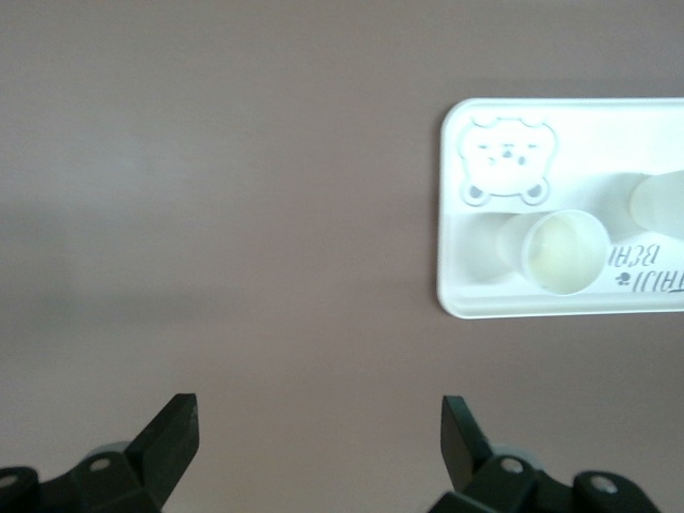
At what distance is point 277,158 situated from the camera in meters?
0.41

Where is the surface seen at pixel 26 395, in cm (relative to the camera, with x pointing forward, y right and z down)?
(44.0, -34.2, 14.5)

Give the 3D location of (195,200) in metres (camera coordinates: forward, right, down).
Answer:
(0.413, -0.150, -0.061)

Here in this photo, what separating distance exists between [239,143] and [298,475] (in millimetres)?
370

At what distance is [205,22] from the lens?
386mm

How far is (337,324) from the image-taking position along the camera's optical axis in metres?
0.44

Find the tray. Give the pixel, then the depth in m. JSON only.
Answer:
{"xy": [471, 289], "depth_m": 0.440}

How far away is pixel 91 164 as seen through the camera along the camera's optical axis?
402mm

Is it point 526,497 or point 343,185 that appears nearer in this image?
point 526,497

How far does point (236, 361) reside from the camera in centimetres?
44.4

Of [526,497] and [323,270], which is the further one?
[323,270]

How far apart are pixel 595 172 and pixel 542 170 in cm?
5.8

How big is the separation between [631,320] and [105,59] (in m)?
0.61

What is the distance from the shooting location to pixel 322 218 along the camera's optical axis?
42.2 centimetres

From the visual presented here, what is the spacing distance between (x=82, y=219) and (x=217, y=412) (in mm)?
244

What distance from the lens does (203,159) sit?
407mm

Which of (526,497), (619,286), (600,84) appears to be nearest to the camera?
(526,497)

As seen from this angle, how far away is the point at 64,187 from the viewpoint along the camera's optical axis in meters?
0.41
